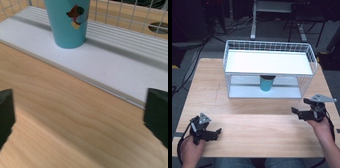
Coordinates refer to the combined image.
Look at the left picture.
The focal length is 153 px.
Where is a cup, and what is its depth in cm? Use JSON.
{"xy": [68, 21], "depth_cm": 25.6}
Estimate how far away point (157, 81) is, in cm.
23.4
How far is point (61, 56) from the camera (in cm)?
29.1
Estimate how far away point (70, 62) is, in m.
0.277
